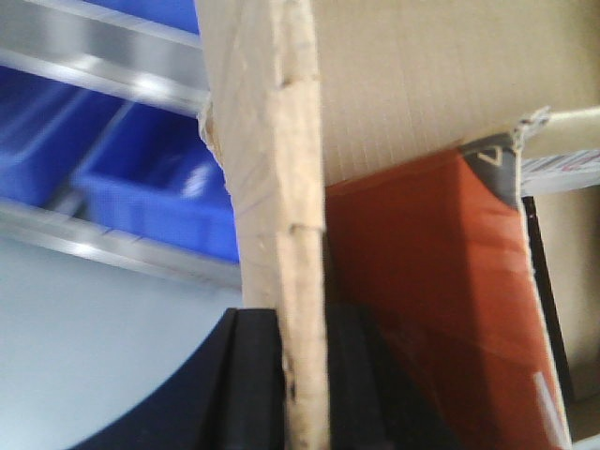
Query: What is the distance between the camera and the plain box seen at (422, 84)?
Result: ~289 mm.
